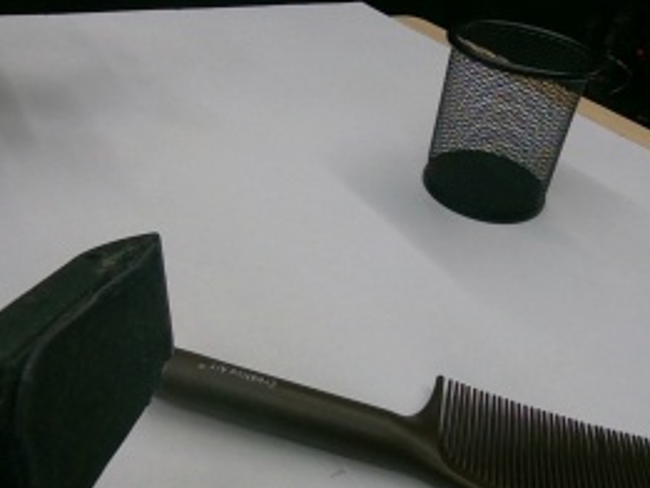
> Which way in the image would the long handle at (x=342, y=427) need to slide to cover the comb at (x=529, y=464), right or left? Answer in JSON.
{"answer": "right"}
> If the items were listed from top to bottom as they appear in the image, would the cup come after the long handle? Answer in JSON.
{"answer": "no"}
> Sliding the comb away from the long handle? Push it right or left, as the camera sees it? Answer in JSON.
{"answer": "right"}
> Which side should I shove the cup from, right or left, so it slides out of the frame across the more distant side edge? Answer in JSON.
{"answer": "right"}
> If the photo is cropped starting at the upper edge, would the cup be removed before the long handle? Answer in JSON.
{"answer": "yes"}
